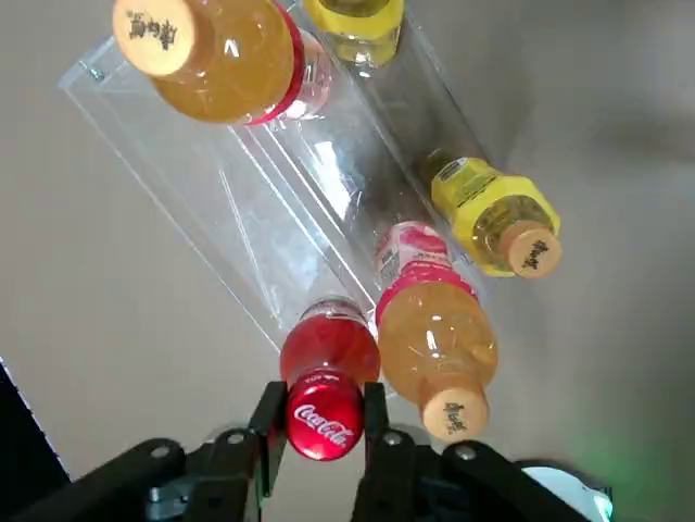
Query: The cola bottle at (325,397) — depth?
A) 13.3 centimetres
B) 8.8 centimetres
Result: A)
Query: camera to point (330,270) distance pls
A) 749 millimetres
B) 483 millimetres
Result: B)
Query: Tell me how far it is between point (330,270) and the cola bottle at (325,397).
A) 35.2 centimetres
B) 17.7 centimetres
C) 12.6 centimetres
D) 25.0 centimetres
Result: A)
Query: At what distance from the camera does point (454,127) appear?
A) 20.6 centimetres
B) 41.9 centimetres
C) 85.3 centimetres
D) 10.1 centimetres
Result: B)
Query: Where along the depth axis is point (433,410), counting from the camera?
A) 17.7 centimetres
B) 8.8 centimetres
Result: A)
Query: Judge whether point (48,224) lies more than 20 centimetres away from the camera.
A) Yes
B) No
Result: A)
